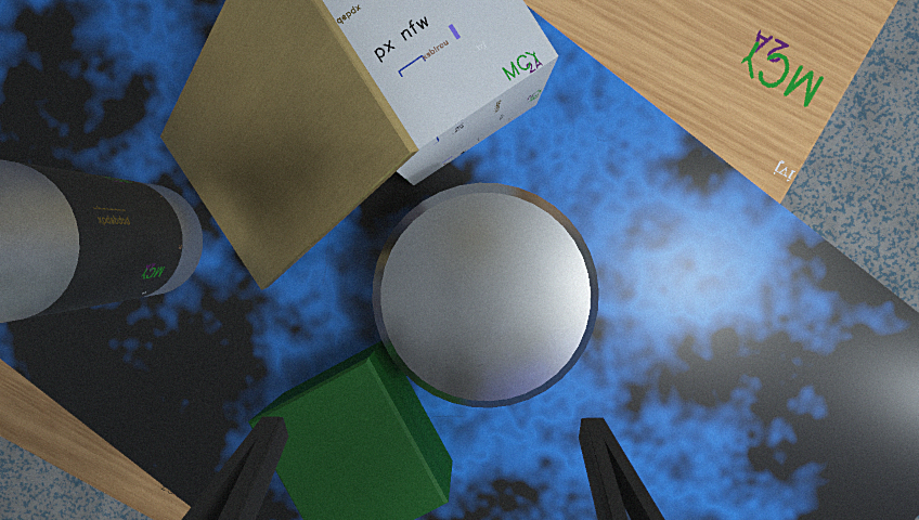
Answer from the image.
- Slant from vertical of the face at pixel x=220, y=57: 55°
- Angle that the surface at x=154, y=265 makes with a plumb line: 0°
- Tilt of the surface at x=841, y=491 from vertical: 90°
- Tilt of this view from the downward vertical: 3°
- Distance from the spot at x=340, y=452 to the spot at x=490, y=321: 2.9 in
